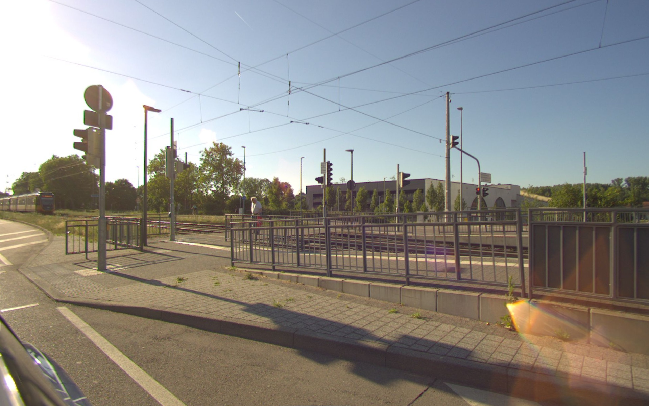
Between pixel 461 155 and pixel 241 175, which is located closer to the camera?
pixel 461 155

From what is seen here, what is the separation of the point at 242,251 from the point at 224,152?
4599 cm

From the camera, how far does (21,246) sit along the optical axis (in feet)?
41.5

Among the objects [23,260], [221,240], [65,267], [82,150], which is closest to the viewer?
[82,150]

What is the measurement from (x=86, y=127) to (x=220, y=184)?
155 feet

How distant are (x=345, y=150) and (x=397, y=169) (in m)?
3.43

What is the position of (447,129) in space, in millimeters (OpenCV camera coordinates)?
(11813, -6456, 31054)

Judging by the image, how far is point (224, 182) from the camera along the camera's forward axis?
169ft

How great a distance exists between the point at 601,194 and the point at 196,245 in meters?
33.3

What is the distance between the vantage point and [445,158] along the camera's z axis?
31.0 m

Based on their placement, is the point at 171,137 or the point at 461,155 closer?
the point at 171,137

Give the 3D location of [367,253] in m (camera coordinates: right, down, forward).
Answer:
(1.33, 1.39, 9.35)

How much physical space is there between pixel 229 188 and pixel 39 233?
38.9m

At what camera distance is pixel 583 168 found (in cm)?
1252

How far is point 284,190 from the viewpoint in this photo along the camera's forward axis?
62.1 metres

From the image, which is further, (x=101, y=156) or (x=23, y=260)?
(x=23, y=260)

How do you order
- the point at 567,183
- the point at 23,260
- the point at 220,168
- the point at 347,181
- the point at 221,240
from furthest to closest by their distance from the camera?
1. the point at 220,168
2. the point at 567,183
3. the point at 347,181
4. the point at 221,240
5. the point at 23,260

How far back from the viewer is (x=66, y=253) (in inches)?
372

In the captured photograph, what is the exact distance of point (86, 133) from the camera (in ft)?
23.5

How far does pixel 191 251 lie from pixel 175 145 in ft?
15.9

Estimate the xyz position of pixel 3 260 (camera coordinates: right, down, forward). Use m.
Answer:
(-8.90, 1.60, 9.49)

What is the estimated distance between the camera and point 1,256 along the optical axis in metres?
10.2

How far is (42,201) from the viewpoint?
56.7 metres
